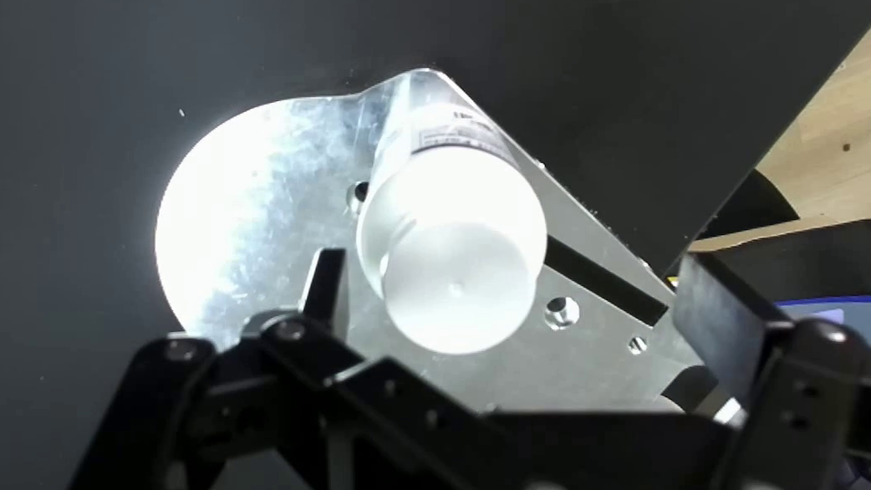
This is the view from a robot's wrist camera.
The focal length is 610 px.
<question>Compared with the right side of the image, does the left side show less or more of the metal plate near (254, 208)? Return JSON.</question>
<answer>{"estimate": "more"}</answer>
<question>To centre the metal plate near (254, 208) in the photo, should the camera be panned right or left? Return JSON.</question>
<answer>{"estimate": "left"}</answer>
